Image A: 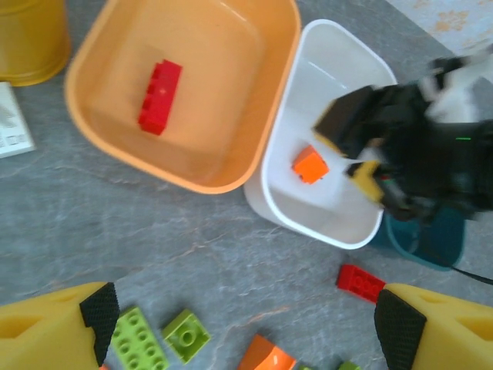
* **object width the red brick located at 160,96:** 1 inch
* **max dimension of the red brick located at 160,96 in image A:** 3 inches
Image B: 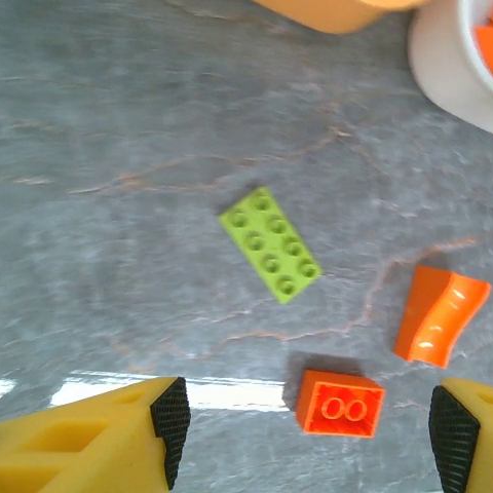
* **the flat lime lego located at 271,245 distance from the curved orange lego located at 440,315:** 5 inches
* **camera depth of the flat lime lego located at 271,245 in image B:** 9 inches
